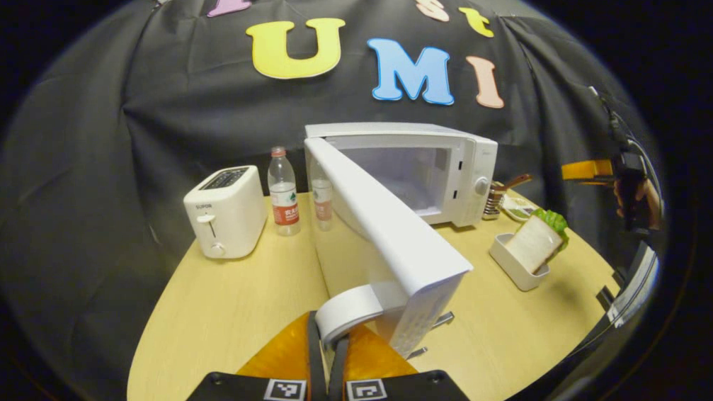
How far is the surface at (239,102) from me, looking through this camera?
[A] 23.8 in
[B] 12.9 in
[A]
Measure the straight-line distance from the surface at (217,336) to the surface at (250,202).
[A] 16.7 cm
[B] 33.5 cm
[B]
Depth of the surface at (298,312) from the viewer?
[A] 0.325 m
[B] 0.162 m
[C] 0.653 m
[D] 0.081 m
[A]
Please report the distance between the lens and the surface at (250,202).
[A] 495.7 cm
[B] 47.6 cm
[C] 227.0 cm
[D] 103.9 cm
[B]
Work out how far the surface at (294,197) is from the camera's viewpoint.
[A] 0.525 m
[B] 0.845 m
[A]
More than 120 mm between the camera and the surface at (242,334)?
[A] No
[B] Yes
[B]
